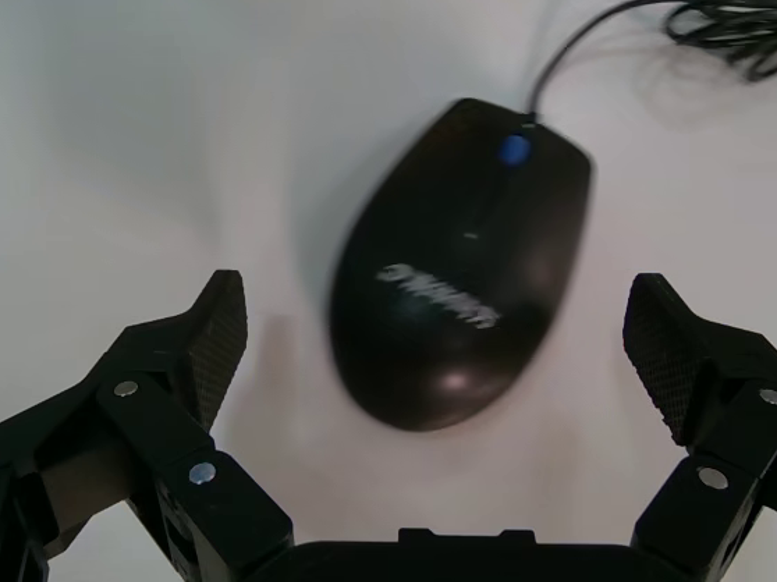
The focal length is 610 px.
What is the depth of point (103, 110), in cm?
20.5
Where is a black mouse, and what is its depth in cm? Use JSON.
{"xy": [458, 254], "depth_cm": 16.3}
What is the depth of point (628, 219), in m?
0.21
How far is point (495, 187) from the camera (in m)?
0.17
